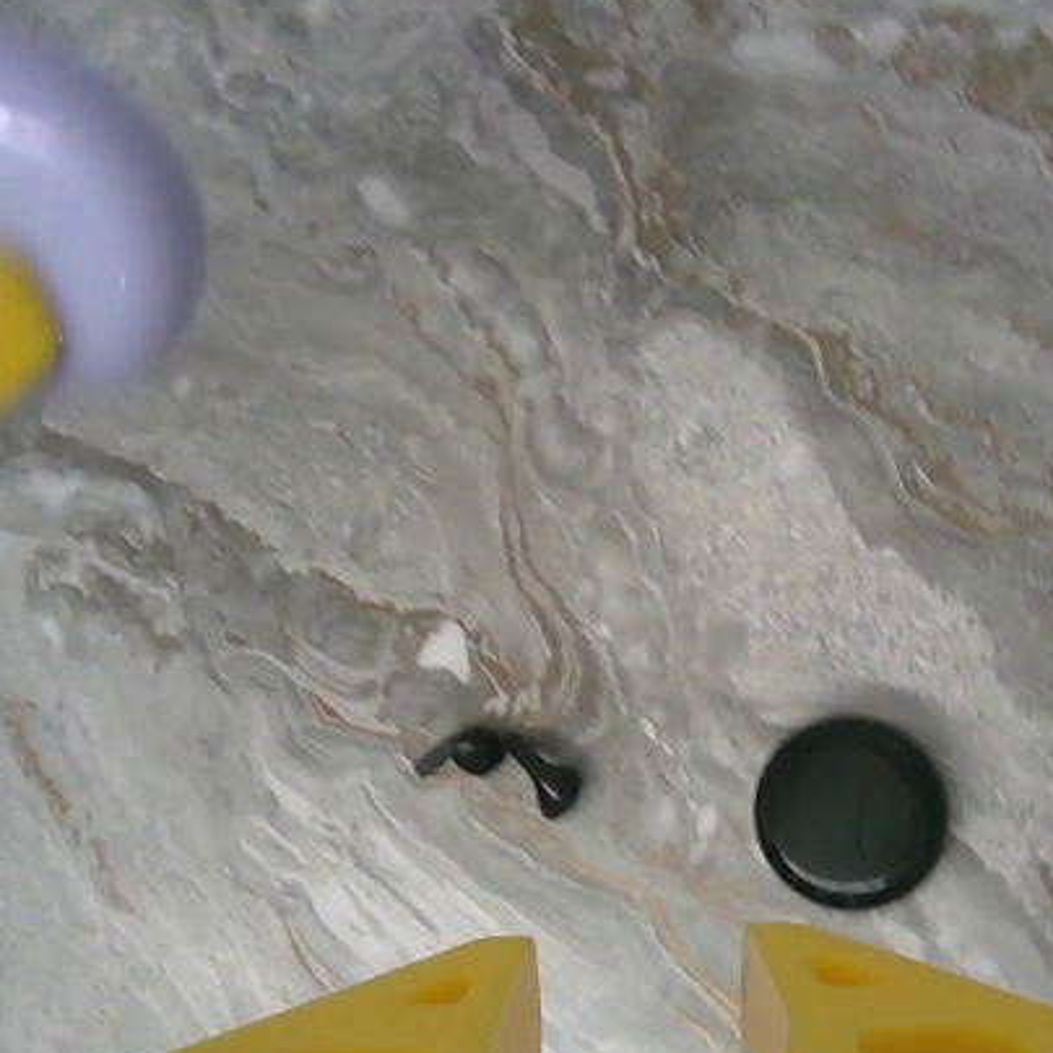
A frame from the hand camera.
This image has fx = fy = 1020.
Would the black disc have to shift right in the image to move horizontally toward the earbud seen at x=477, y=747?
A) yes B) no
B
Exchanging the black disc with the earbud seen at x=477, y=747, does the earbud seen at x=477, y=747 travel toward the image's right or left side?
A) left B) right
B
